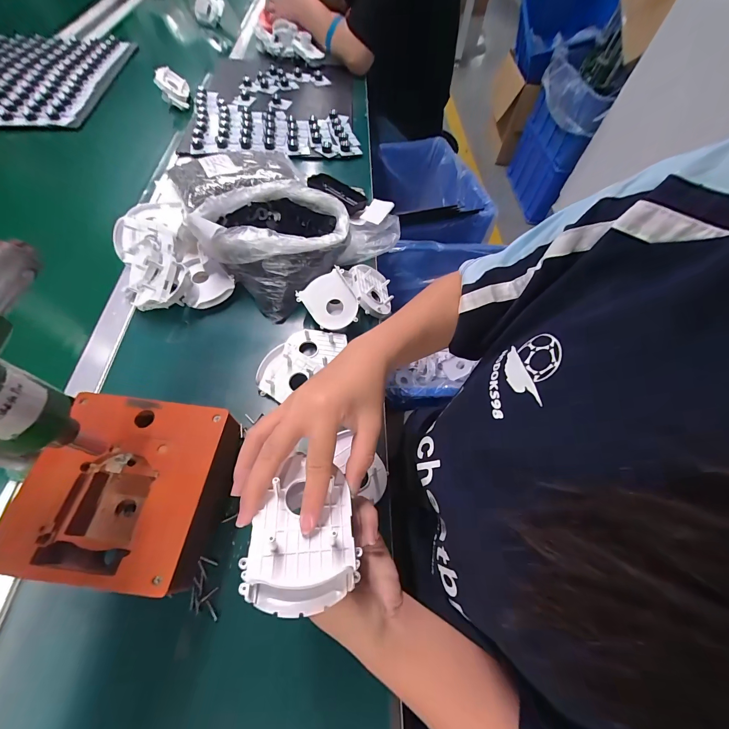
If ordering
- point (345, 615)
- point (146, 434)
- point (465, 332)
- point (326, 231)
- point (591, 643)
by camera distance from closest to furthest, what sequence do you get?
point (591, 643)
point (345, 615)
point (146, 434)
point (465, 332)
point (326, 231)

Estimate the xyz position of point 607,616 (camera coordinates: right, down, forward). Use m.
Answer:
(0.118, 0.122, 0.153)

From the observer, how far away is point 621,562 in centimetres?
15.6

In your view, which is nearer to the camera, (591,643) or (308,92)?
(591,643)

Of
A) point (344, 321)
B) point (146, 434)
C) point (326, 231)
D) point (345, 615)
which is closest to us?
point (345, 615)

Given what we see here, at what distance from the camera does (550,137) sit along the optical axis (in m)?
1.306

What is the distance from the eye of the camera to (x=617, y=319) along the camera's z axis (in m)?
0.191

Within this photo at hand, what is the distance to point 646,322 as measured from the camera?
0.581ft

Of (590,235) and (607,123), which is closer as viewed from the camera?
(590,235)

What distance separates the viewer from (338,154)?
2.135ft

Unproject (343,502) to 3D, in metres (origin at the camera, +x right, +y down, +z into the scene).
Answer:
(-0.015, 0.096, 0.220)

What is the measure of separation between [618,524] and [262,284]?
1.404 ft

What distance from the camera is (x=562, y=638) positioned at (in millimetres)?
167

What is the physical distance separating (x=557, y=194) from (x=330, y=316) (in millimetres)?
1447

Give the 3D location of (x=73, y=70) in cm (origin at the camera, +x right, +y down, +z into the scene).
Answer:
(-68.3, -68.9, 74.1)

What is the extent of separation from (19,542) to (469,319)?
437 mm

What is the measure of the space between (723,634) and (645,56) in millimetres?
1499

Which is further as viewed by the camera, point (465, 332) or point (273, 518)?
point (465, 332)

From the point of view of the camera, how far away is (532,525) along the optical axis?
0.640 ft

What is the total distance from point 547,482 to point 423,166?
3.575 ft

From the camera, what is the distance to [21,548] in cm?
24.5

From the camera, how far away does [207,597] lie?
0.293 meters

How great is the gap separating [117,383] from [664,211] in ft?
1.772
